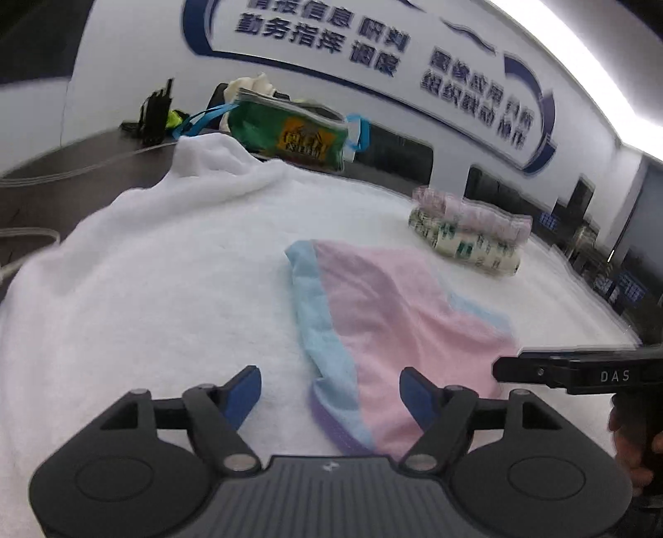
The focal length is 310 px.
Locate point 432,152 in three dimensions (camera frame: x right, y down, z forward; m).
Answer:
(0.602, -0.869, 1.631)

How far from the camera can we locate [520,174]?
2698 millimetres

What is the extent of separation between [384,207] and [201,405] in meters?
0.484

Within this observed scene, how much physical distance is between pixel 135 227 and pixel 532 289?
56.8 centimetres

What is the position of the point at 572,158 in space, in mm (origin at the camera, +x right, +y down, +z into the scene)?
(2881, -1678, 2551)

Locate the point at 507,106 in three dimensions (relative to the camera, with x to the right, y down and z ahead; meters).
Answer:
(1.742, -1.898, 2.239)

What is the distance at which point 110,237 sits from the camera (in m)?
0.198

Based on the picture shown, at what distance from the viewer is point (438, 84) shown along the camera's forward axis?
2124 mm

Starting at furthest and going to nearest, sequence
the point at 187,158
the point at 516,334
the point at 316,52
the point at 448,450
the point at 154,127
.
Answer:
the point at 316,52, the point at 154,127, the point at 187,158, the point at 516,334, the point at 448,450

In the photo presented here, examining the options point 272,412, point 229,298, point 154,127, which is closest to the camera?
point 272,412

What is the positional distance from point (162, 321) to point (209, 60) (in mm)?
2673

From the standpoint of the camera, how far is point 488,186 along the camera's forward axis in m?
1.578

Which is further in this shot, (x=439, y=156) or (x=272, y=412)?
(x=439, y=156)

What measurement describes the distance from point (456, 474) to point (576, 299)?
0.698 meters

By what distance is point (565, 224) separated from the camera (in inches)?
90.41

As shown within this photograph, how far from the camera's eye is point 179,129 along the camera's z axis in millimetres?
621

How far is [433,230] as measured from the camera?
0.438 m

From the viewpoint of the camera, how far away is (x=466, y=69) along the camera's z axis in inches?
79.82

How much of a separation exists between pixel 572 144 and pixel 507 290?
147.45 inches

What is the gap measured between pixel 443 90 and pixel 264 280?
9.428 ft

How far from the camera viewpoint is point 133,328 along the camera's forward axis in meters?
0.145

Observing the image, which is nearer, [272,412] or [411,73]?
[272,412]

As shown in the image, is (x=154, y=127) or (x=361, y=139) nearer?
(x=154, y=127)
